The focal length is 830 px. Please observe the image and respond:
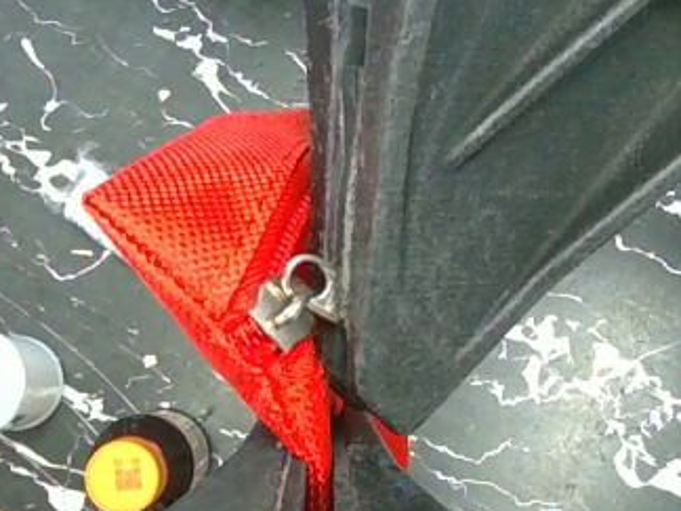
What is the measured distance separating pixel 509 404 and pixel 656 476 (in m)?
0.083

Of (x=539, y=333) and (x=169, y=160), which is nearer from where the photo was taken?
(x=169, y=160)

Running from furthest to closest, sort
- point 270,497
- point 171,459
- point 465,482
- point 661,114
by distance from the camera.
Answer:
point 465,482 → point 171,459 → point 661,114 → point 270,497

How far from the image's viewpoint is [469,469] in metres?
0.408

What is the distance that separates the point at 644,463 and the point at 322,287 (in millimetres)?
351

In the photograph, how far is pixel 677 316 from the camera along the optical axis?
1.384 feet

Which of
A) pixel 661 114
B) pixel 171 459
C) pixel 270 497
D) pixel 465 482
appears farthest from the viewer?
pixel 465 482

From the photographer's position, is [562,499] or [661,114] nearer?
[661,114]

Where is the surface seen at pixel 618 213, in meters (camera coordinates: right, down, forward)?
(0.037, -0.006, 0.111)

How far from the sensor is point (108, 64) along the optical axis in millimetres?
431

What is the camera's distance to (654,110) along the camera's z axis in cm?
11.7

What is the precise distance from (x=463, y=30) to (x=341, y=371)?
1.80 inches

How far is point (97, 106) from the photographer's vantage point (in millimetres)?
428

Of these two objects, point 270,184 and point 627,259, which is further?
point 627,259

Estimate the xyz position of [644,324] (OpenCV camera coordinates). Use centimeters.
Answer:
(15.5, 3.6, 42.1)

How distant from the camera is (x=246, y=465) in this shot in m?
0.104

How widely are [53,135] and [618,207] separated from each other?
0.368m

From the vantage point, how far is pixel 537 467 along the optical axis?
0.409m

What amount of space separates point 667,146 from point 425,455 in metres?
0.316

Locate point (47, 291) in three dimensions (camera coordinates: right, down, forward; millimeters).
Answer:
(-148, 18, 414)

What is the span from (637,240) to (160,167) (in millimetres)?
356

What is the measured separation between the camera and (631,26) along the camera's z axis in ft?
0.370

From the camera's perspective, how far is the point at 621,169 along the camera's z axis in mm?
115
